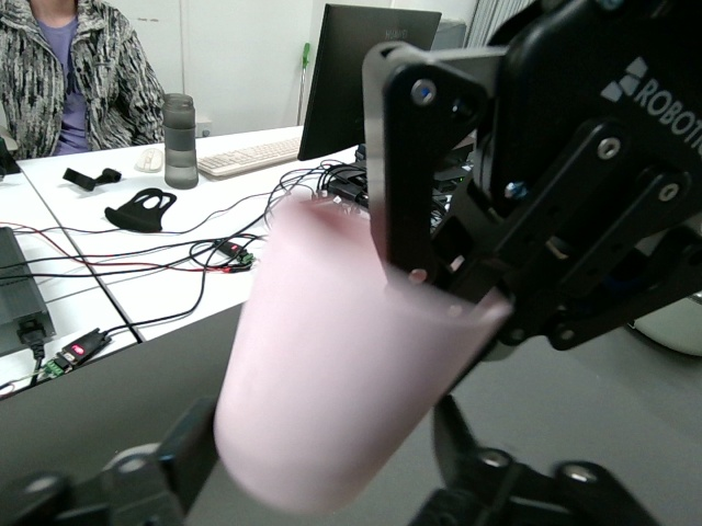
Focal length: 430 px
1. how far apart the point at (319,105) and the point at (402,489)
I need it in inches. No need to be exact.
roughly 29 in
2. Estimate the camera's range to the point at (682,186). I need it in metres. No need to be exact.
It's roughly 0.10 m from the lens.
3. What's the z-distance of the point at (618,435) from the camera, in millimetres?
It's roughly 684 mm from the lens.
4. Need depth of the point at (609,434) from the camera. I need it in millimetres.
Looks like 682 mm.
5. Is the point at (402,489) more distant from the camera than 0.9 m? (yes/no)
no
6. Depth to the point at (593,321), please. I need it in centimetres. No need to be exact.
It's 14 cm away.
